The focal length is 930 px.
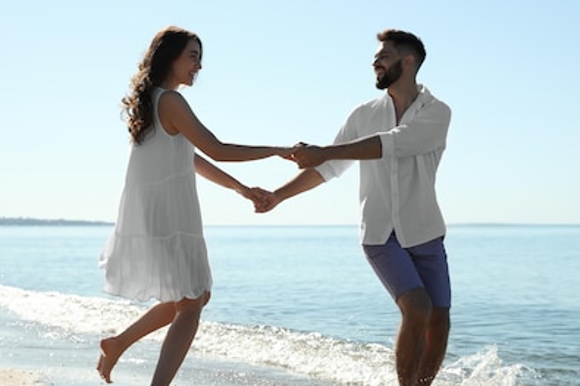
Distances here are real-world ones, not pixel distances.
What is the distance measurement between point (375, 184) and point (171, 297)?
50.8 inches

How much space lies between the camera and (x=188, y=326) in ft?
16.4

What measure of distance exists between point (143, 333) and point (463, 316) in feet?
34.2

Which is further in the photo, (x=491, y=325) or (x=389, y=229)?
(x=491, y=325)

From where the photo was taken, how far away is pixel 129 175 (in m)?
5.06

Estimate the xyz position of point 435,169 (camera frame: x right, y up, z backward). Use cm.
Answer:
(83, 13, -528)

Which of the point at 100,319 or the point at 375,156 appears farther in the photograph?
the point at 100,319

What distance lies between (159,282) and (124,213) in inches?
16.9

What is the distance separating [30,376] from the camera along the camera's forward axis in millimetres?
6176

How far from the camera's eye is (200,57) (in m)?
5.11

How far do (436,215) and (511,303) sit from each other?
41.2 ft

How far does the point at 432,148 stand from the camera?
5144 millimetres

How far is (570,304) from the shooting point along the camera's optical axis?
1680 centimetres

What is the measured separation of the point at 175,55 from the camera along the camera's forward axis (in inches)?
199

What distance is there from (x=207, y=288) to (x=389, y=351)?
413cm

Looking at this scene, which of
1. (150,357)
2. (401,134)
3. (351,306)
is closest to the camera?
(401,134)

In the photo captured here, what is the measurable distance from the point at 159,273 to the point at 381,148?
4.46 feet

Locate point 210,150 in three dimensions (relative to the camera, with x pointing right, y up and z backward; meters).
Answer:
(-0.42, 0.23, -5.00)

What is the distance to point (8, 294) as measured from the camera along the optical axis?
15.9 metres

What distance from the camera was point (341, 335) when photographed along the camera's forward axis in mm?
11031

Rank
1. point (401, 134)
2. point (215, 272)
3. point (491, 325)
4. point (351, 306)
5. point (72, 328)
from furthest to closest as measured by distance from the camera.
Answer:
point (215, 272) > point (351, 306) > point (491, 325) > point (72, 328) > point (401, 134)

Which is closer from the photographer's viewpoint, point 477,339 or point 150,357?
point 150,357

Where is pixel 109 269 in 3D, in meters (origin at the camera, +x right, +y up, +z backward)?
(-0.98, -0.41, -5.12)
